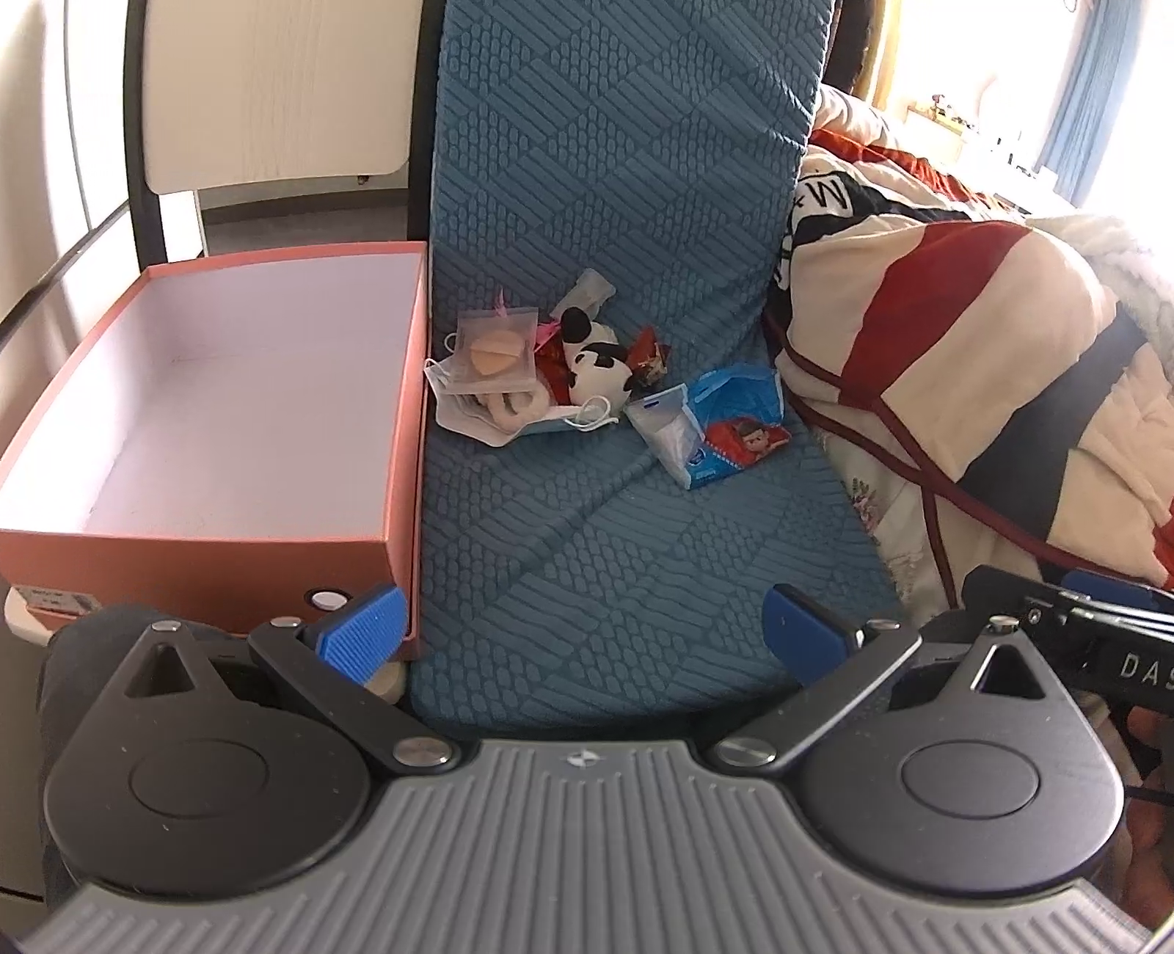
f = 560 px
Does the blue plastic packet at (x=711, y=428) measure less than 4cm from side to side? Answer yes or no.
no

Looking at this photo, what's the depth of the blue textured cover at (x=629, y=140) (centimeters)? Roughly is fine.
43cm

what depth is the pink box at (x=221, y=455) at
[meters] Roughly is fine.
0.40m

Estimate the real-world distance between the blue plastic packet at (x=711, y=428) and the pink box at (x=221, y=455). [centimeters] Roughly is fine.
43cm

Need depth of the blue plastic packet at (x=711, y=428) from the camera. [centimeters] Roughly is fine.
48cm

